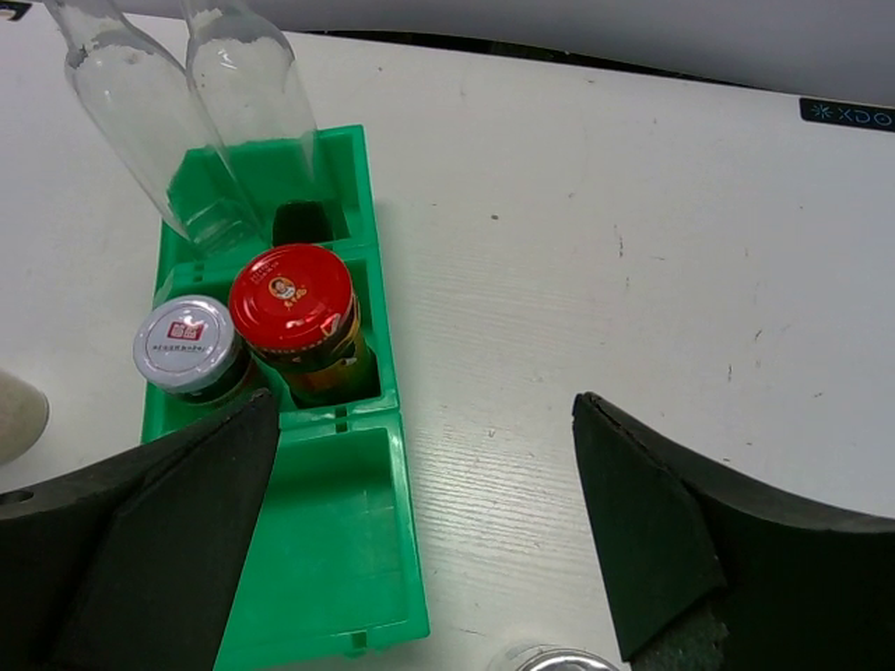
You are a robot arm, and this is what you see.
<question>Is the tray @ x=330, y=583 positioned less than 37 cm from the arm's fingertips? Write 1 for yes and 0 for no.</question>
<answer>1</answer>
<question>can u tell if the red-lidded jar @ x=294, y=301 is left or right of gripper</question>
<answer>I'm going with left.</answer>
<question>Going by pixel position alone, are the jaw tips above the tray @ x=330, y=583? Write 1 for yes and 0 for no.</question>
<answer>1.</answer>
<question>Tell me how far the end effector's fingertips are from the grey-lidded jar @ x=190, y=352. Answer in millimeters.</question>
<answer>roughly 225 mm</answer>
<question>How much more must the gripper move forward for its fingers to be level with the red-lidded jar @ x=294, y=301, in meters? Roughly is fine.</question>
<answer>Approx. 0.12 m.</answer>
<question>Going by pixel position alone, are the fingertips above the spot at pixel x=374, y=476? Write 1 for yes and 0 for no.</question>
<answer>1.</answer>
